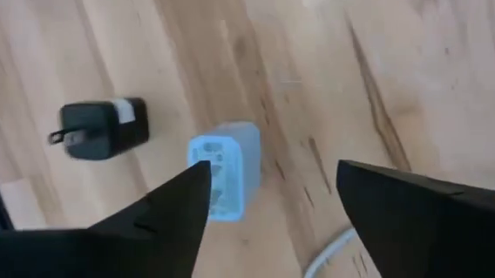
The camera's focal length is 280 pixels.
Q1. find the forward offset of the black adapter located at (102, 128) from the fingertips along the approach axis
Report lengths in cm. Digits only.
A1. 4.3

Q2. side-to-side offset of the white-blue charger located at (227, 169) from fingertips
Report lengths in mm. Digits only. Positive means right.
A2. -20

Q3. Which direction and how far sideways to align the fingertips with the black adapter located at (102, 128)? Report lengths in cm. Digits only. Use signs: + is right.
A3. -8.8

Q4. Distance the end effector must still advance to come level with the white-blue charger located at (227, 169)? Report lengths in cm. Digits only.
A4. 1.6

